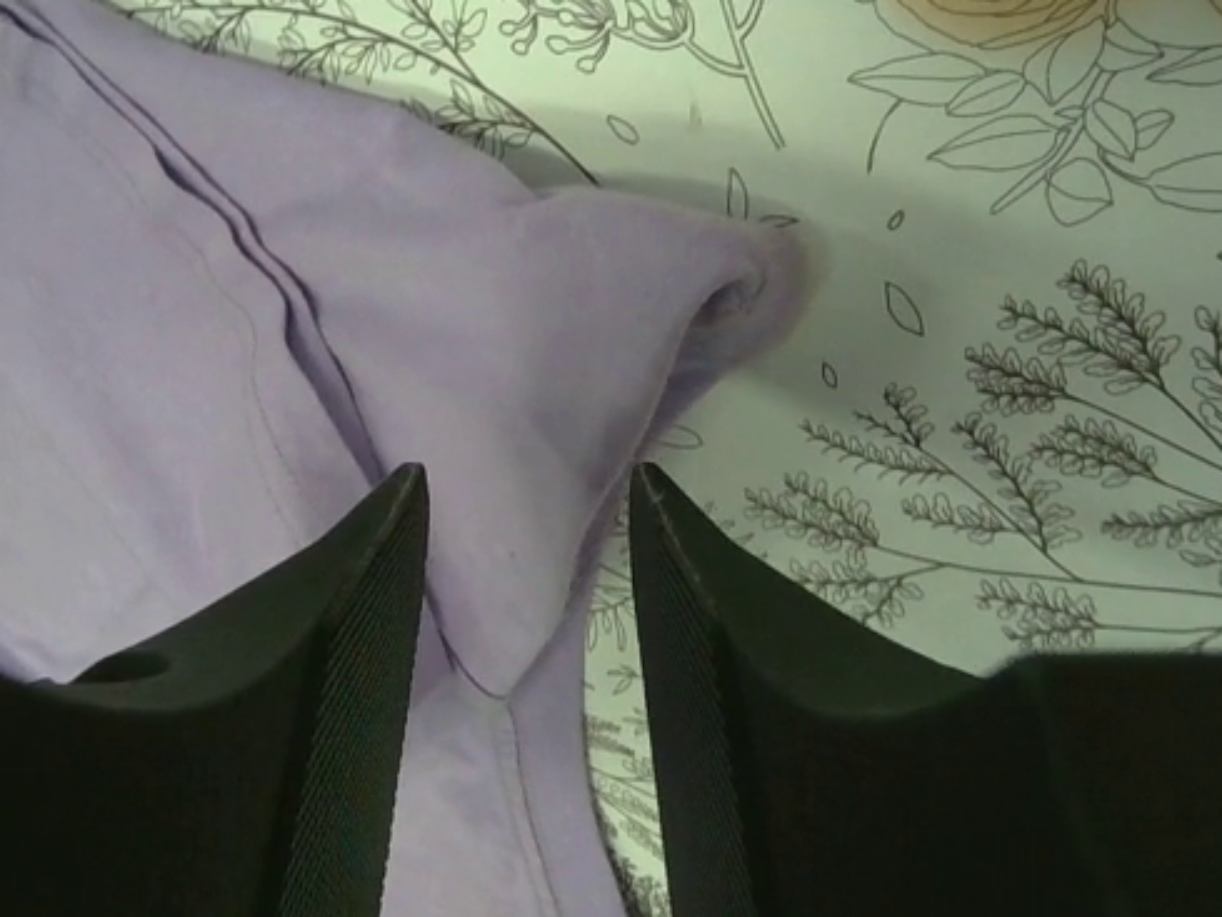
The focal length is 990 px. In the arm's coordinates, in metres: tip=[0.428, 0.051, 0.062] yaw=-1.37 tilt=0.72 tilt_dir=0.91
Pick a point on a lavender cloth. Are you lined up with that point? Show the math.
Lavender cloth: at (188, 291)
Spot straight below the gripper: (627, 405)
Gap right in the picture ≈ -0.127 m
Gap up in the picture ≈ 0.001 m
Picture right, in the arm's axes = (cos(yaw), sin(yaw)) = (cos(-1.37), sin(-1.37)) = (0.199, -0.980)
Picture up, in the arm's axes = (-sin(yaw), cos(yaw)) = (0.980, 0.199)
Move = gap right * picture right + gap up * picture up = -0.127 * (0.199, -0.980) + 0.001 * (0.980, 0.199) = (-0.024, 0.125) m
New position = tip + move = (0.428, 0.051) + (-0.024, 0.125) = (0.404, 0.176) m
Length of the move = sqrt((-0.024)^2 + 0.125^2) = 0.127 m
Lined up (within 0.02 m)? 0.127 >= 0.02, so no
